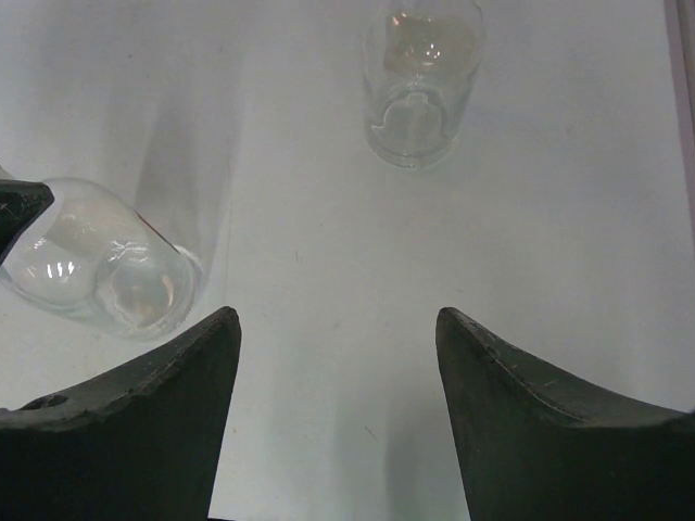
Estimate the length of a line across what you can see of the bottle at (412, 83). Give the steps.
True span ≈ 8.7 cm
Edges: (365, 83), (474, 83)
Span in pixels = 474 − 365 = 109 px
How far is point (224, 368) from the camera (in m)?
0.13
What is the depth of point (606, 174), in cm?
44.5
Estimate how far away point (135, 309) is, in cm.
37.6
